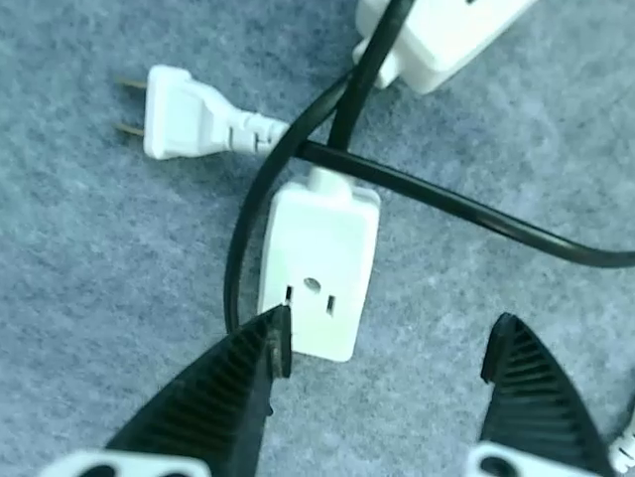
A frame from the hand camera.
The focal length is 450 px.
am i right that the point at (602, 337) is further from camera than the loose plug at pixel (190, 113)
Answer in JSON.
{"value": true}
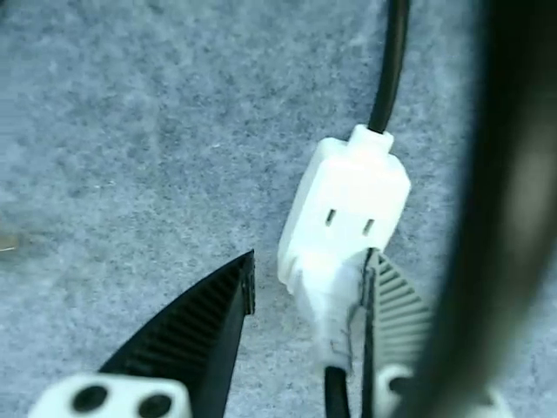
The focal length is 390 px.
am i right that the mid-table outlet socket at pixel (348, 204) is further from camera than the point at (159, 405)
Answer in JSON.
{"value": true}
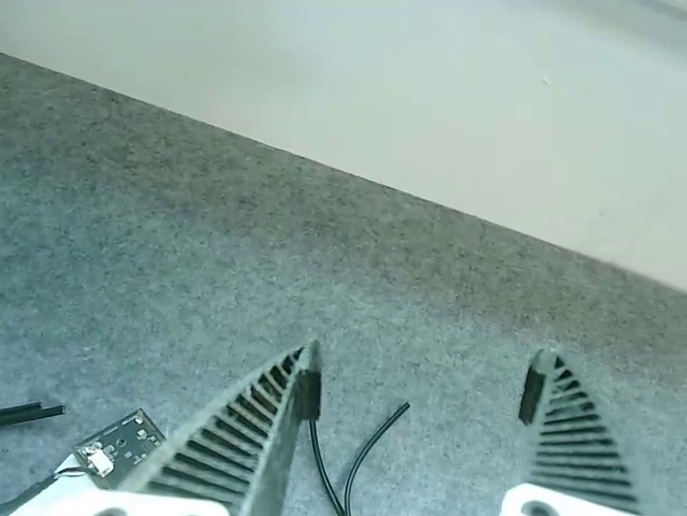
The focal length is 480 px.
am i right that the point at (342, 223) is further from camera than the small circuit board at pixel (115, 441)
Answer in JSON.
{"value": true}
